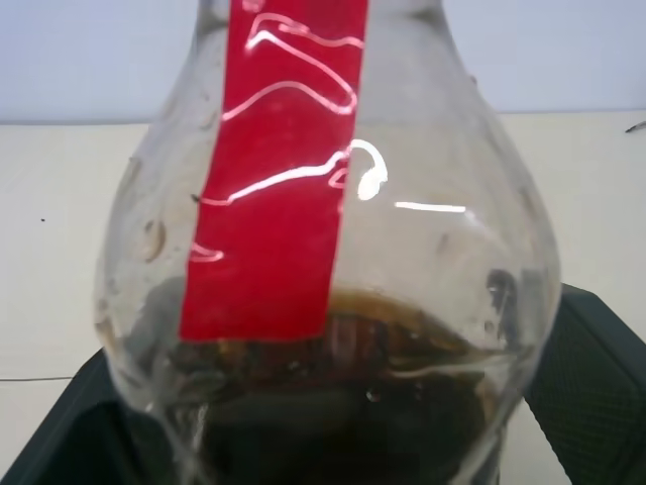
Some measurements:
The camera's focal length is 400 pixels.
<question>distance camera the point at x=366, y=427
(A) 1.0 centimeters (B) 6.0 centimeters (C) 3.3 centimeters (D) 1.8 centimeters</question>
<answer>(B)</answer>
<question>camera to the point at x=83, y=416 distance pls
(A) 15.0 centimeters (B) 4.0 centimeters (C) 6.3 centimeters (D) 9.7 centimeters</question>
<answer>(C)</answer>
<question>Please report the distance between the lens and the point at x=590, y=349.
(A) 9.8 centimeters (B) 6.4 centimeters (C) 2.8 centimeters (D) 4.2 centimeters</question>
<answer>(B)</answer>
